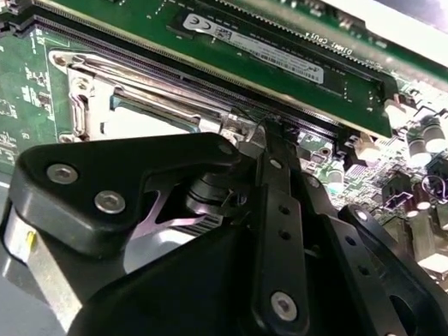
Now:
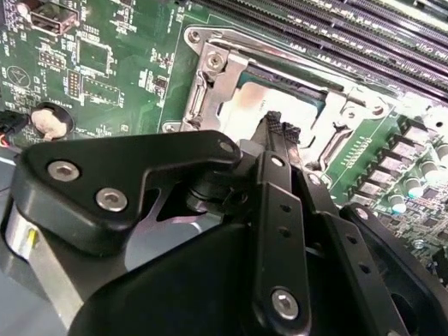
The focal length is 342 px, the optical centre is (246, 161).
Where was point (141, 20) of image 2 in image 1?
[5, 40]
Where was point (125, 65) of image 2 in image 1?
[5, 81]
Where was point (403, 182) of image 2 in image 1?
hidden
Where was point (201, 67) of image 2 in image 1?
[72, 89]
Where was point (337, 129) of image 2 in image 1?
hidden
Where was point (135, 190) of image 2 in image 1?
on the gripper
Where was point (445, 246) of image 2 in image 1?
hidden
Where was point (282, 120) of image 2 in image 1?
hidden
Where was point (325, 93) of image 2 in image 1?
[200, 119]
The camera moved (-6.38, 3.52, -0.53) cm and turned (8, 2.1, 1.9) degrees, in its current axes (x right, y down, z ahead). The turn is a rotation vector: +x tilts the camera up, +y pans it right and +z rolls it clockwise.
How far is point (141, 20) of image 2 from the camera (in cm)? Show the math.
Same point in image 1: (5, 40)
Lens distortion: small
Corrected for the turn = (5, 40) rotated by (-8, -2.1, -1.9) degrees = (-8, 97)
Disparity in x = -8 − 141 = -149 px
Pixels from centre = -8 − 246 = -254 px
Depth = (focal length × move right − pixels from centre × move ahead) / disparity = (342 × (-6.38) − (-254) × (-0.53)) / (-149) = (-2181.96 − 134.62) / (-149) = -2316.58 / (-149) = 15.5 cm
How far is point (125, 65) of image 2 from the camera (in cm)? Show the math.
Same point in image 1: (5, 81)
Lens distortion: small
Corrected for the turn = (5, 81) rotated by (-8, -2.1, -1.9) degrees = (-11, 137)
Disparity in x = -11 − 125 = -136 px
Pixels from centre = -11 − 246 = -257 px
Depth = (focal length × move right − pixels from centre × move ahead) / disparity = (342 × (-6.38) − (-257) × (-0.53)) / (-136) = (-2181.96 − 136.21) / (-136) = -2318.17 / (-136) = 17.0 cm
